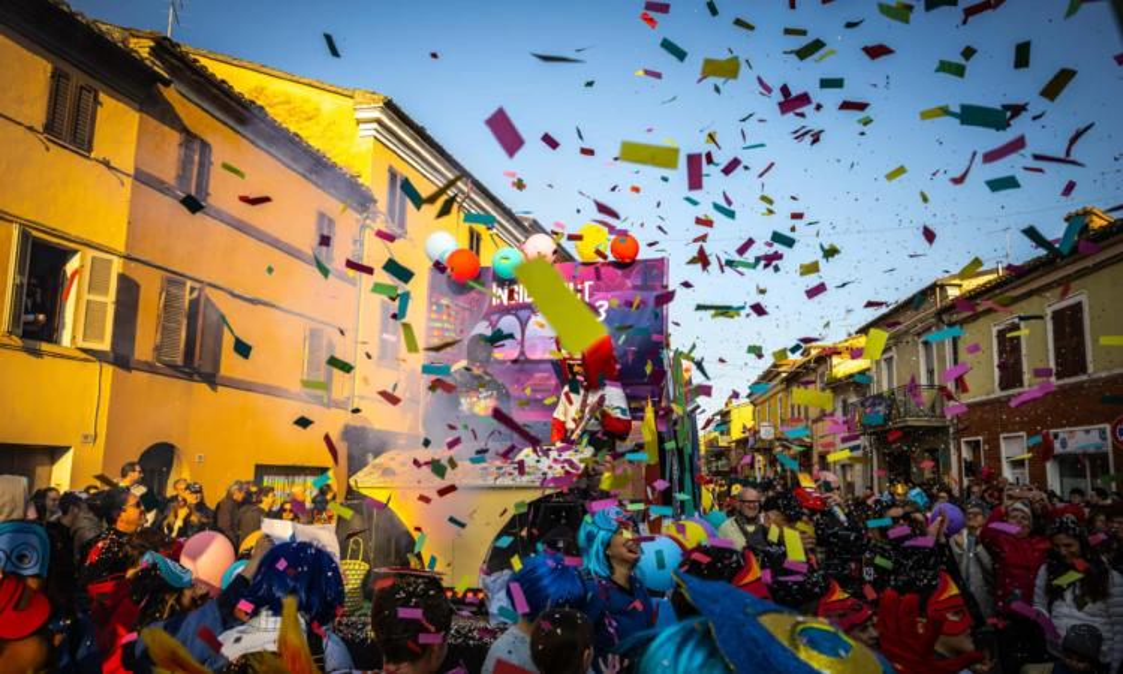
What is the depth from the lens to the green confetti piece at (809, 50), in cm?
489.1
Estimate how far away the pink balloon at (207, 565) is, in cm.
400.8
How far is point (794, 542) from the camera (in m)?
5.730
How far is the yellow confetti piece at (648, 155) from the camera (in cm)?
370.1
